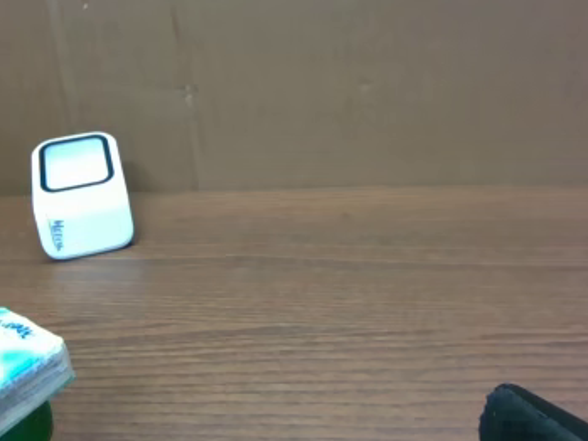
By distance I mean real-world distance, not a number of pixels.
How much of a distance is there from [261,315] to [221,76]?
0.288m

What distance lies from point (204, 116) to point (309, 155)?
0.126m

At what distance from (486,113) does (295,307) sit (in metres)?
0.302

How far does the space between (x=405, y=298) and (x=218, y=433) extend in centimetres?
18.6

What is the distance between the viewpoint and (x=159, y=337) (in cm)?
40.3

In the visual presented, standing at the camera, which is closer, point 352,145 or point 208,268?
point 208,268

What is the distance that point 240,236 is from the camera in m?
0.542

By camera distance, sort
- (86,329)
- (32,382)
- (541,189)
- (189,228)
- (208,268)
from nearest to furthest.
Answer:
(32,382) < (86,329) < (208,268) < (189,228) < (541,189)

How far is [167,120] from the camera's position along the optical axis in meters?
0.616

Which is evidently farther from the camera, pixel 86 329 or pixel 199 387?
pixel 86 329

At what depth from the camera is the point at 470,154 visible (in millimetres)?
605

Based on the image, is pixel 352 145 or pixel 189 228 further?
pixel 352 145

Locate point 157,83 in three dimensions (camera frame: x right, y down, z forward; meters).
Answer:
(-0.154, -0.154, 0.597)

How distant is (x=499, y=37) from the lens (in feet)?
1.801

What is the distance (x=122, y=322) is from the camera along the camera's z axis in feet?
1.381

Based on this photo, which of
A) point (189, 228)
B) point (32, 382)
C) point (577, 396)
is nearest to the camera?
point (32, 382)

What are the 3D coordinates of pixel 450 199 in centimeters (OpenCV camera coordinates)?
(15.9, -2.2, 59.1)

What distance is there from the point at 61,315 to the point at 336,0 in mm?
392

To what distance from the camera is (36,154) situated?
0.539m

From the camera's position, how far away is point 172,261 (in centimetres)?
50.2

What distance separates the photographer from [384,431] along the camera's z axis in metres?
0.323

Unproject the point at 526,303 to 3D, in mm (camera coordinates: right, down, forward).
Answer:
(169, 61, 430)

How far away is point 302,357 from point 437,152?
0.317 meters
